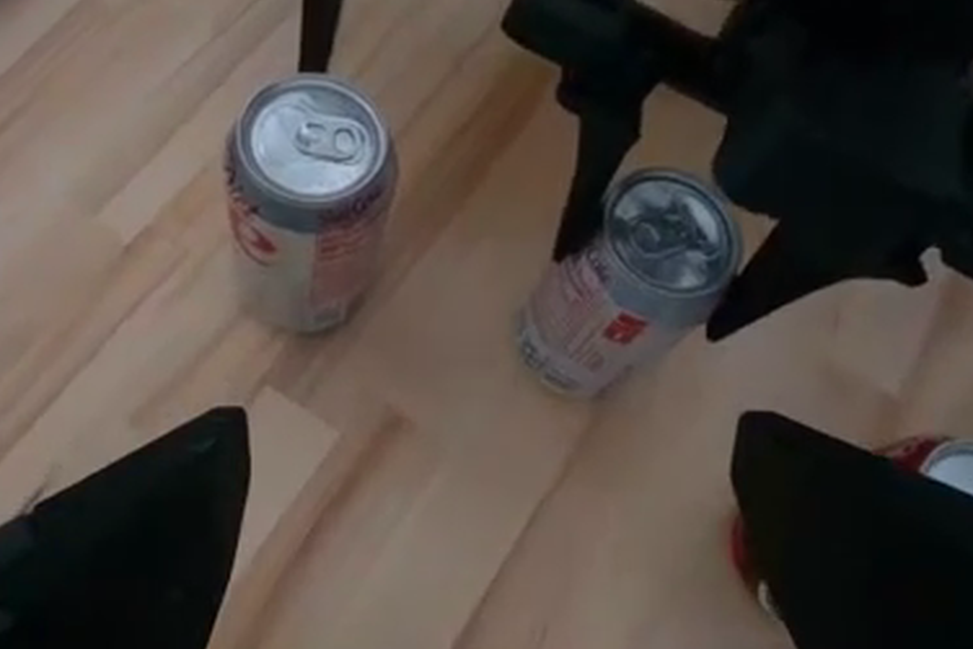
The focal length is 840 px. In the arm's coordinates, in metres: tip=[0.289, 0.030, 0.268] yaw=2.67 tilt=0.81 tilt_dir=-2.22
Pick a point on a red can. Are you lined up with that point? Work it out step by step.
Red can: pixel (971, 466)
Spot straight below the gripper: (336, 629)
Error right in the image ≈ 0.212 m
Error up in the image ≈ 0.045 m
Image right, in the arm's axes = (cos(yaw), sin(yaw)) = (cos(2.67), sin(2.67)) = (-0.891, 0.454)
Image up, in the arm's axes = (-sin(yaw), cos(yaw)) = (-0.454, -0.891)
Move = error right × image right + error up × image up = 0.212 × (-0.891, 0.454) + 0.045 × (-0.454, -0.891) = (-0.209, 0.056) m
Target = tip + move = (0.289, 0.030) + (-0.209, 0.056) = (0.080, 0.086) m
Distance to move = √((-0.209)² + 0.056²) = 0.216 m
Lined up (within 0.02 m)? 0.216 ≥ 0.02, so no
